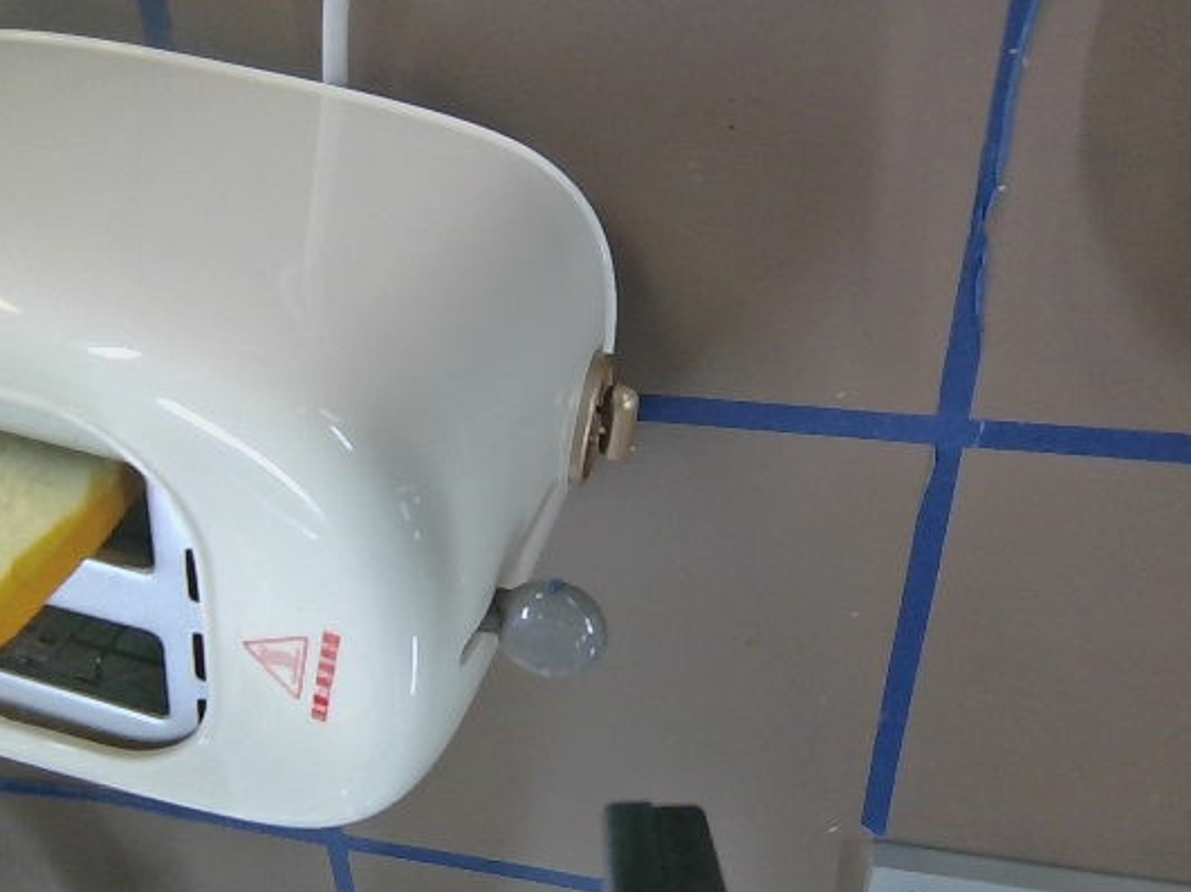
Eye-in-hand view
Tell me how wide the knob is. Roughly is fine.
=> ~23 mm.
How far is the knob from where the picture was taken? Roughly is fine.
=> ~220 mm.
